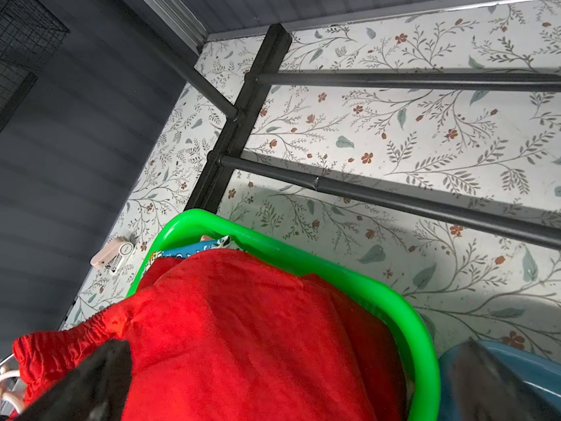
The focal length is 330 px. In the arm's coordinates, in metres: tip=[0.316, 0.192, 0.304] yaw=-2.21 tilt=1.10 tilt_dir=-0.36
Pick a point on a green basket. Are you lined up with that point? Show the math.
Green basket: at (193, 224)
Where the gripper would land if lowered straight down: (427, 383)
Offset right in the image ≈ -0.263 m
Offset up in the image ≈ 0.172 m
Image right, in the arm's axes = (cos(yaw), sin(yaw)) = (cos(-2.21), sin(-2.21)) = (-0.597, -0.803)
Image up, in the arm's axes = (-sin(yaw), cos(yaw)) = (0.803, -0.597)
Move = offset right * image right + offset up * image up = -0.263 * (-0.597, -0.803) + 0.172 * (0.803, -0.597) = (0.295, 0.109) m
New position = tip + move = (0.316, 0.192) + (0.295, 0.109) = (0.611, 0.301) m
Distance to move = sqrt(0.295^2 + 0.109^2) = 0.314 m
Lined up (within 0.02 m)? 0.314 >= 0.02, so no
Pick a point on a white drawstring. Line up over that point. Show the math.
White drawstring: at (0, 374)
Where the gripper would land if lowered straight down: (427, 383)
Offset right in the image ≈ -0.300 m
Offset up in the image ≈ 0.005 m
Image right, in the arm's axes = (cos(yaw), sin(yaw)) = (cos(-2.21), sin(-2.21)) = (-0.597, -0.803)
Image up, in the arm's axes = (-sin(yaw), cos(yaw)) = (0.803, -0.597)
Move = offset right * image right + offset up * image up = -0.300 * (-0.597, -0.803) + 0.005 * (0.803, -0.597) = (0.183, 0.238) m
New position = tip + move = (0.316, 0.192) + (0.183, 0.238) = (0.499, 0.430) m
Distance to move = sqrt(0.183^2 + 0.238^2) = 0.300 m
Lined up before moving (within 0.02 m)? 0.300 >= 0.02, so no
